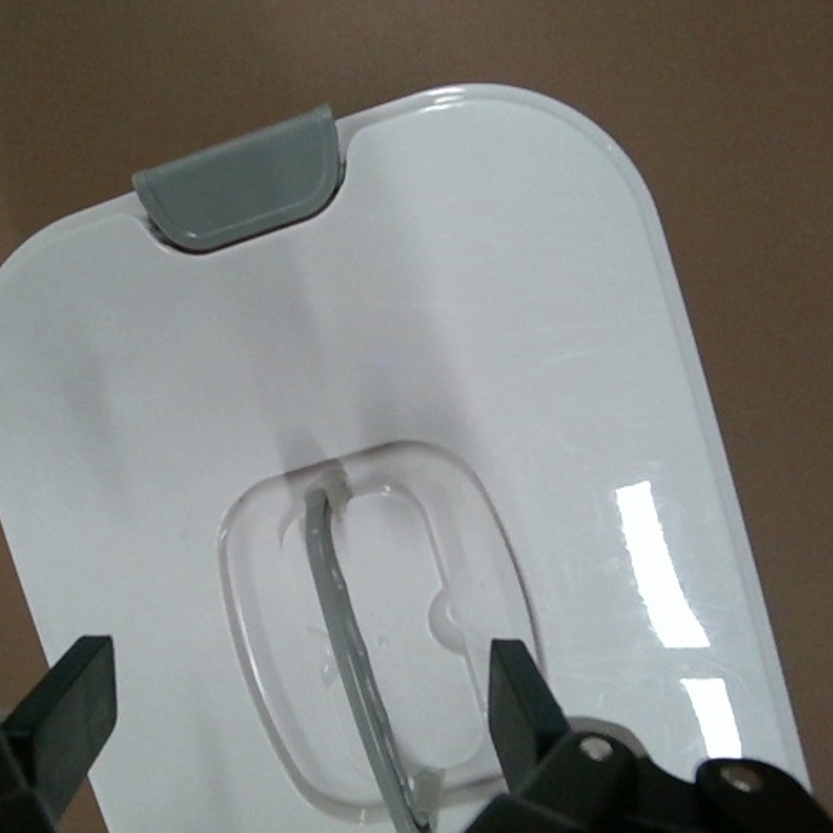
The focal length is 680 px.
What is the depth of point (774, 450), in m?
0.35
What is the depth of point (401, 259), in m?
0.20
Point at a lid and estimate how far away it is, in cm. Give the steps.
Position in the image: (460, 342)
Edges: (28, 598), (710, 408)
Size in pixels = sqrt((710 - 28)^2 + (598 - 408)^2) = 708 px
Actual size ≈ 23.2 cm
Depth = focal length * actual size / size in pixels = 680 * 23.2 / 708 = 22.3 cm
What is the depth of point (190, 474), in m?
0.22
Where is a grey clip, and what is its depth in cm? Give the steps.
Position in the image: (240, 190)
Edges: (152, 220), (340, 153)
Size in pixels = sqrt((340 - 152)^2 + (220 - 153)^2) = 200 px
Actual size ≈ 6.1 cm
Depth = focal length * actual size / size in pixels = 680 * 6.1 / 200 = 20.7 cm
